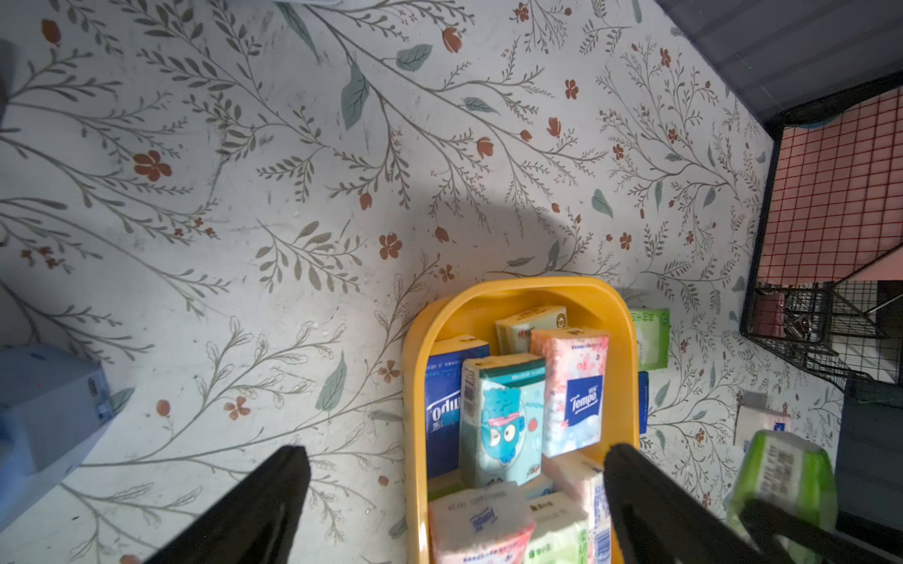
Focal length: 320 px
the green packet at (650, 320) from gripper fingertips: 255 mm
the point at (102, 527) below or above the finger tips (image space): below
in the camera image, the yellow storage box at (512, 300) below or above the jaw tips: above
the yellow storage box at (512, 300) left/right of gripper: right
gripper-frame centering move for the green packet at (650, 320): 176 mm to the right, 66 mm down
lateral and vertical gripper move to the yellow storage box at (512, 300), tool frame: 47 mm to the right, 32 mm down
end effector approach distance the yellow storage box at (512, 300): 146 mm
